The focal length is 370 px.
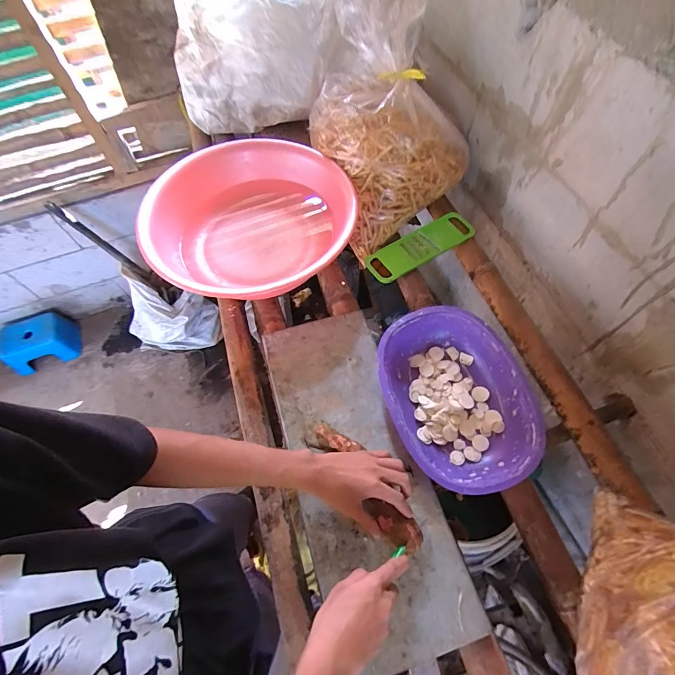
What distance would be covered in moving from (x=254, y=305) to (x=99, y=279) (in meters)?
1.279

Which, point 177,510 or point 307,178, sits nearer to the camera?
point 177,510

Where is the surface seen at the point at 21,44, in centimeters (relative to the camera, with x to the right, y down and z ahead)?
(-88.5, -82.1, 103.1)

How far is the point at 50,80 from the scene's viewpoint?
106.8 cm

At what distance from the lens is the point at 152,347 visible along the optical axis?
168.5 centimetres

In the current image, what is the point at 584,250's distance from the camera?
0.662 metres

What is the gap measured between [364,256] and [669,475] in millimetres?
689

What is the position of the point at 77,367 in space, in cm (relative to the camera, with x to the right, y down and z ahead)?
(-117.9, 13.6, 166.8)

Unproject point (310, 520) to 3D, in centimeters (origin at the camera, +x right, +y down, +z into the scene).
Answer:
(-4.0, 27.3, 54.7)

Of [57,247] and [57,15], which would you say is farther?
[57,247]

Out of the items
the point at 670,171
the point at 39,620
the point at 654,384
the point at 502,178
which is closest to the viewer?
the point at 39,620

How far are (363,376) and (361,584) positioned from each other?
1.067 feet

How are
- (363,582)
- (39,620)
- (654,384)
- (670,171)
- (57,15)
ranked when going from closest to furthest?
1. (39,620)
2. (363,582)
3. (670,171)
4. (654,384)
5. (57,15)

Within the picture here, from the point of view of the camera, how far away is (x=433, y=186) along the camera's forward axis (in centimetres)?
77.7

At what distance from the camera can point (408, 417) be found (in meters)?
0.630

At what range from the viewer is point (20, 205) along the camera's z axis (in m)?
1.286

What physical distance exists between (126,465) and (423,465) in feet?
1.313

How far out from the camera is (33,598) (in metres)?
0.242

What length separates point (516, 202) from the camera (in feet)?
2.614

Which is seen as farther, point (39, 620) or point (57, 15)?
point (57, 15)

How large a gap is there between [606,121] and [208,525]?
90.0 cm

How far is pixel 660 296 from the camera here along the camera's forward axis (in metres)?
0.555

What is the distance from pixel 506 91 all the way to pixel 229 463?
2.783 ft
